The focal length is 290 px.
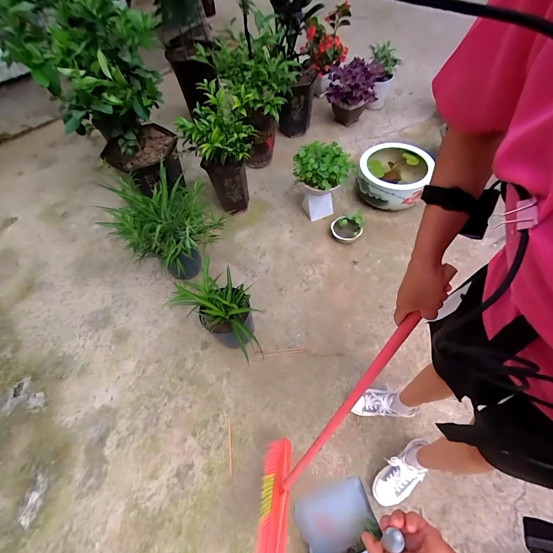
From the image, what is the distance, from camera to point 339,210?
5.576 ft

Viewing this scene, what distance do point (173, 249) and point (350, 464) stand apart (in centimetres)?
105.0

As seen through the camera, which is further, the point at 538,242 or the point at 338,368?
the point at 338,368

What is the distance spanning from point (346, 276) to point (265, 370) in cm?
61.7

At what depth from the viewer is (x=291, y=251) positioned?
62.10 inches

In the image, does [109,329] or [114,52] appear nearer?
[114,52]

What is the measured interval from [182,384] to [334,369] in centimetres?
64.3

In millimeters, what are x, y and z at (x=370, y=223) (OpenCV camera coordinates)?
(550, -309, 1677)

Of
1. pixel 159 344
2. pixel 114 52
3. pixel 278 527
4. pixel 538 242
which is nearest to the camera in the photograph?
pixel 538 242

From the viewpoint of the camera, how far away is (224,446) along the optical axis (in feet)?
3.579

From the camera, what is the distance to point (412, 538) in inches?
13.28

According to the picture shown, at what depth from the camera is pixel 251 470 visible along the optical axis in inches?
40.64

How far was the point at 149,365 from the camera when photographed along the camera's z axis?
1.273 m

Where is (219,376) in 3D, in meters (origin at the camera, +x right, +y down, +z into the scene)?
(-0.242, 0.425, 1.229)

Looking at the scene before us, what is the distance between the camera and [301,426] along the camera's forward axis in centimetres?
110.7

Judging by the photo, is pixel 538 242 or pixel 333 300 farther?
pixel 333 300

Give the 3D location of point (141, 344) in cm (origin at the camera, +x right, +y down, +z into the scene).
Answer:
(-62.3, 31.5, 134.1)

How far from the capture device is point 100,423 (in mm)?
1152

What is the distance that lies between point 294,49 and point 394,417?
2201mm

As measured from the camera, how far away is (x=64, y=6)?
1.149 meters

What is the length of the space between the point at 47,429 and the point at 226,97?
1.814 m

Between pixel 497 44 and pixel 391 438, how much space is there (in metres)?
1.163

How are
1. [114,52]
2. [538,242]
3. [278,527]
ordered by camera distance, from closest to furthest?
[538,242] → [278,527] → [114,52]
